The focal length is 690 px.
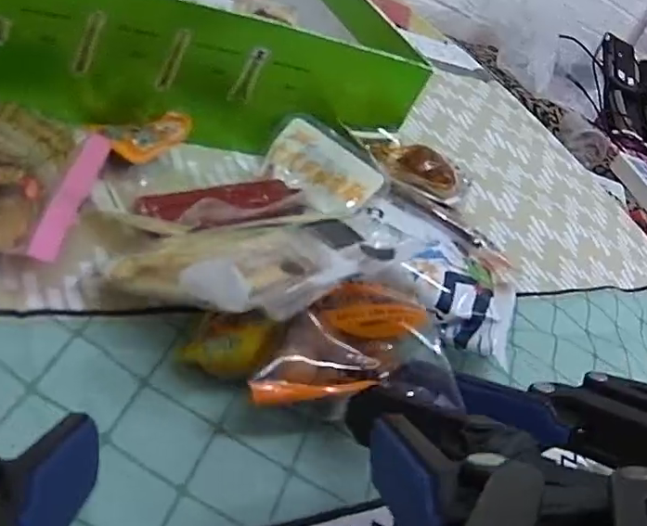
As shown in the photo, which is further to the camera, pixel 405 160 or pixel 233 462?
pixel 405 160

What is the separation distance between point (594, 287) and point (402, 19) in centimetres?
37.7

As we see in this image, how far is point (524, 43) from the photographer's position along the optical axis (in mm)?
1023

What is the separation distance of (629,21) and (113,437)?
1479 mm

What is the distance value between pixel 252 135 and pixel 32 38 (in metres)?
0.11

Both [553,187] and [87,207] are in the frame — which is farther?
[553,187]

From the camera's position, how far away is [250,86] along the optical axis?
29.6 centimetres

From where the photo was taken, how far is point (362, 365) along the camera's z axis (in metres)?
0.20

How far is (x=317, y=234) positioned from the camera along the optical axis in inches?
8.51

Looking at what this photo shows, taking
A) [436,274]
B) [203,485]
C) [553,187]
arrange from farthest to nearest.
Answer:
1. [553,187]
2. [436,274]
3. [203,485]

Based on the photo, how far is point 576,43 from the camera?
108.1 centimetres

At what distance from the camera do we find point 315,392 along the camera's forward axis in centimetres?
19.8

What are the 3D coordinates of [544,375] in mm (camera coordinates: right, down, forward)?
(103, 51, 306)

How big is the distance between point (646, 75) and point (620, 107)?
14.9 centimetres

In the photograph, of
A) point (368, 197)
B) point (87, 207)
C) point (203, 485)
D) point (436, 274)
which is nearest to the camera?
point (203, 485)

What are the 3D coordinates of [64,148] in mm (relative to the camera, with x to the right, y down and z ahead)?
(-91, -40, 229)

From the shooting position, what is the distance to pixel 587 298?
38.6 centimetres

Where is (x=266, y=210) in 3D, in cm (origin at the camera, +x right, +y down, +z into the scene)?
(-2.3, -2.1, 27.9)

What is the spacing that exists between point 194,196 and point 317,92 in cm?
8.7

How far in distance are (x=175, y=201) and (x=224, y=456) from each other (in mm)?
104

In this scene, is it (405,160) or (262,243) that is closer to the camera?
(262,243)

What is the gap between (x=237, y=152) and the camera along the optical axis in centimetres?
32.2

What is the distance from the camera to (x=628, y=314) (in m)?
0.40
